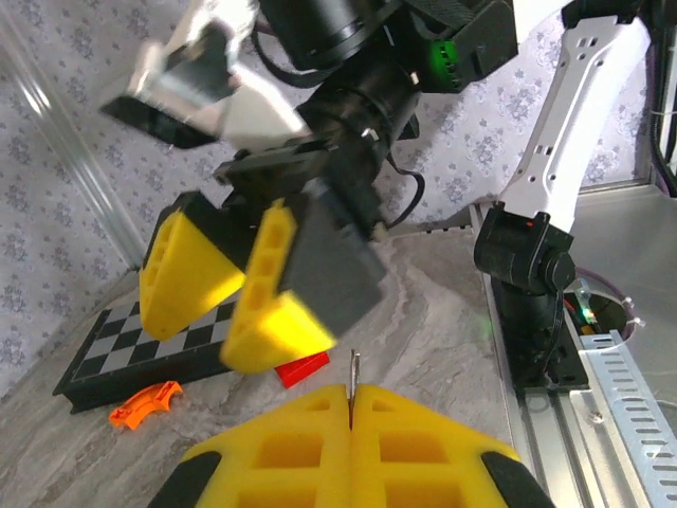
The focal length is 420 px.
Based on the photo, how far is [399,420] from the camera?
73 millimetres

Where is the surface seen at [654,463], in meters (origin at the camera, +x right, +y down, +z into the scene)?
(0.255, 0.171, 0.337)

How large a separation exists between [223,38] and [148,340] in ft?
1.722

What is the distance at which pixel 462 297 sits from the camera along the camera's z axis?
1.833 feet

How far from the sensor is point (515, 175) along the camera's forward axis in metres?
0.411

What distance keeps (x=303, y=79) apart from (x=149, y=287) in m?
0.138

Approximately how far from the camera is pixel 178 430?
490 mm

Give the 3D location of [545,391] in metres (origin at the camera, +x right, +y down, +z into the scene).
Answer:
(0.201, 0.136, 0.410)

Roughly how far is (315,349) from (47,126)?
864 millimetres

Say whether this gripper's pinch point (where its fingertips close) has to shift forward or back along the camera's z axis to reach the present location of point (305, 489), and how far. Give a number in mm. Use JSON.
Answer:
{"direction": "back", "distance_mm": 35}

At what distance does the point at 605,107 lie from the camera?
385 millimetres

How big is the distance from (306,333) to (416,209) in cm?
65.8

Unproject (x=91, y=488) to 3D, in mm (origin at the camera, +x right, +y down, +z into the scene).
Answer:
(-278, 257, 452)

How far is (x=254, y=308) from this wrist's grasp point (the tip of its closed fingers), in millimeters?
70

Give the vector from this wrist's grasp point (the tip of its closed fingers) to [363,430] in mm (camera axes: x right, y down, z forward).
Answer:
(2, -5, -23)

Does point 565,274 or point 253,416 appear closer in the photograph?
point 565,274

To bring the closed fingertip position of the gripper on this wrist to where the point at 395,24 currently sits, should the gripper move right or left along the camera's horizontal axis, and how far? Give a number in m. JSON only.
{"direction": "right", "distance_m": 0.029}

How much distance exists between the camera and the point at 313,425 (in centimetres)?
7.2

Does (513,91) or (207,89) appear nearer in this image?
(207,89)

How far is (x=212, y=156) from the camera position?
0.792 m

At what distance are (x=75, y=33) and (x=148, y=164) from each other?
24.2 cm

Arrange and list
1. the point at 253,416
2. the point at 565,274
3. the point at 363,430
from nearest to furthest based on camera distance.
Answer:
the point at 363,430 < the point at 565,274 < the point at 253,416

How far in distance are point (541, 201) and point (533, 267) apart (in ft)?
0.200

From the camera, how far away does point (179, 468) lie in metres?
0.061

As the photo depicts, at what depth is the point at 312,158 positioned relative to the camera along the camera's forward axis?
169mm

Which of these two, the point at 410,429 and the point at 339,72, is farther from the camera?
the point at 339,72

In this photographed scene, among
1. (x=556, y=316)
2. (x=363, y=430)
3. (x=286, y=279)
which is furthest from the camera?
(x=556, y=316)
